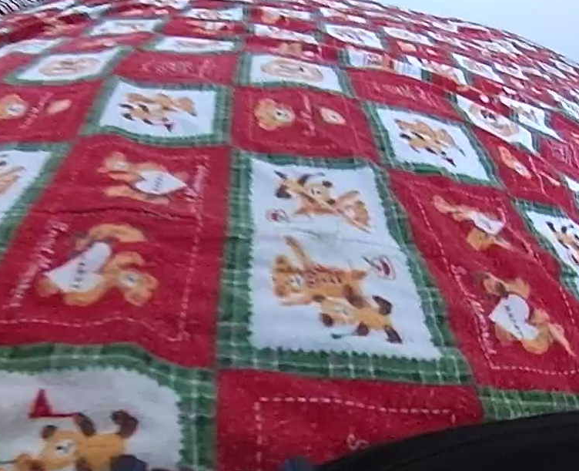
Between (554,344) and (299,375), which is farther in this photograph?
(554,344)

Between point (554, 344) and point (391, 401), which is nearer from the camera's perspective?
point (391, 401)

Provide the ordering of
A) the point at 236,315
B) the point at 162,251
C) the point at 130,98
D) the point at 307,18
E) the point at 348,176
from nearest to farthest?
the point at 236,315, the point at 162,251, the point at 348,176, the point at 130,98, the point at 307,18

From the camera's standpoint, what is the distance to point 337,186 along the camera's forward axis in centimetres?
25.8

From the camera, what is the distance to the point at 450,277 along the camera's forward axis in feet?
0.700

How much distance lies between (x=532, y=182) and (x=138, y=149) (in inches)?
11.19

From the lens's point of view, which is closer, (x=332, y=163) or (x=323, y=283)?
(x=323, y=283)

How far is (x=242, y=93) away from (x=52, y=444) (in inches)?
11.35

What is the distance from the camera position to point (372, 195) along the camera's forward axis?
0.259 m

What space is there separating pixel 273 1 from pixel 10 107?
2.006 ft

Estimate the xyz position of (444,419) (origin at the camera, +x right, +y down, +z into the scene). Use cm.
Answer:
(5.6, 6.0, 14.8)

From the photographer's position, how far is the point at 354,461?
121 mm

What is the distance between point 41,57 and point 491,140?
40.6 cm

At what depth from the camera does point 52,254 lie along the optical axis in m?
0.177

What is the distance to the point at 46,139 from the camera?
0.258 m

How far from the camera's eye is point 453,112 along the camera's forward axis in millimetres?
400

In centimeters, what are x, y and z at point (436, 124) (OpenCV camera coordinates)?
(12.0, -9.4, 36.6)

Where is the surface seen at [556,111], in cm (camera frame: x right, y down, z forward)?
(37.7, -19.4, 57.7)

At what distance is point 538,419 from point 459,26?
1.164 m

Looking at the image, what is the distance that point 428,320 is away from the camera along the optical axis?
187mm

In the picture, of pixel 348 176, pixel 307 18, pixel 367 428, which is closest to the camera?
pixel 367 428

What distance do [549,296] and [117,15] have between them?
0.589m

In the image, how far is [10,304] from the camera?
15.1 cm
